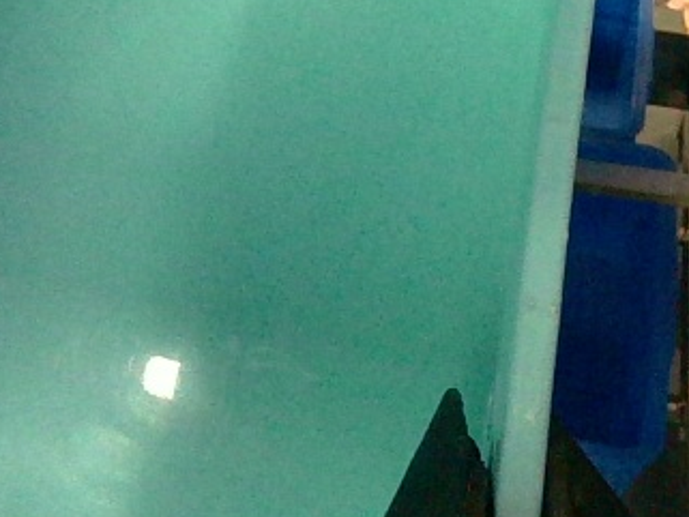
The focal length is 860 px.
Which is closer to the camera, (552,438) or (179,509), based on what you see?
(552,438)

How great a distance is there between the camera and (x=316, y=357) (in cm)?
18.6

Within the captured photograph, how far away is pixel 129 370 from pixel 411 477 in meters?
0.12

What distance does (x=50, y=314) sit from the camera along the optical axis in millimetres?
199

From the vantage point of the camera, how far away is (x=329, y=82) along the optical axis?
0.20 metres

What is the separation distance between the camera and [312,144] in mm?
201

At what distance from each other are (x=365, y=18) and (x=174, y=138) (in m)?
0.05

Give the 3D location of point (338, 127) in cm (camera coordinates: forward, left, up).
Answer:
(20.2, 0.1, 3.1)

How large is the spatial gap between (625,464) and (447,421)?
627mm

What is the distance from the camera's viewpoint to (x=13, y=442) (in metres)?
0.19

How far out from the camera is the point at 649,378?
2.276ft

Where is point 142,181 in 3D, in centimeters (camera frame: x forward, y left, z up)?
(20.6, 4.7, 1.8)

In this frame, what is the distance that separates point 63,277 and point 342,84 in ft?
0.26

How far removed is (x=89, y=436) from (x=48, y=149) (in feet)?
0.23

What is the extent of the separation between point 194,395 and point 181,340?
0.01 m

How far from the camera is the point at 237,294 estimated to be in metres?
0.19

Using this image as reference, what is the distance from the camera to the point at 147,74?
8.43 inches

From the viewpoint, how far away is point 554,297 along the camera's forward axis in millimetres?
80

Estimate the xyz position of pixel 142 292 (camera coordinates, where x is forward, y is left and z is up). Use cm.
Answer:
(19.7, 4.5, -0.8)

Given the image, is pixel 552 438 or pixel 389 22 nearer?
pixel 552 438

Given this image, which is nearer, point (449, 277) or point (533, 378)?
point (533, 378)
